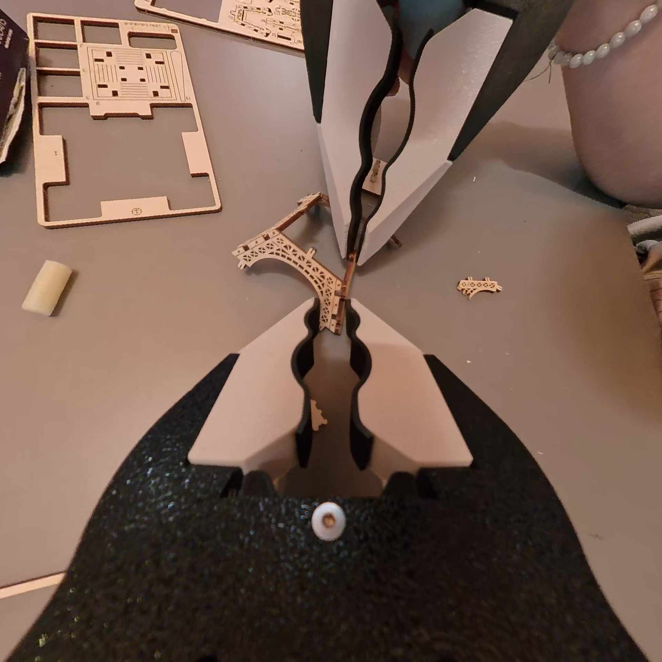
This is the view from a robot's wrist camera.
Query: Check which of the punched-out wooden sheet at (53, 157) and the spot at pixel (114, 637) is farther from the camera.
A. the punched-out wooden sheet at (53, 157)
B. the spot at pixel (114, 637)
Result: A
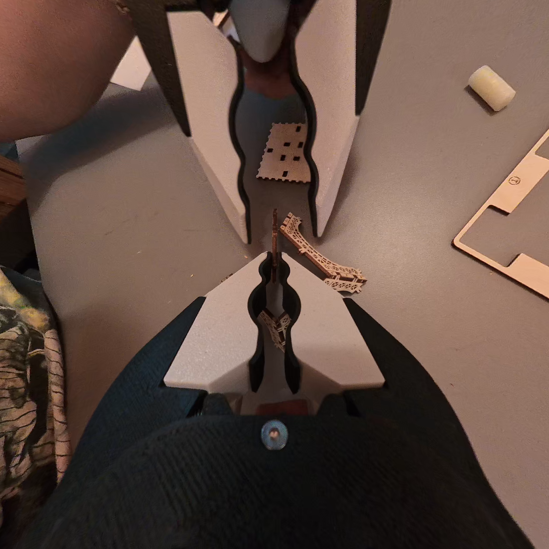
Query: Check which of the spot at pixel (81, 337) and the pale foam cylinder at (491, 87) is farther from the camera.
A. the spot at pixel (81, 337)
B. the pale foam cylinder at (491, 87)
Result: A
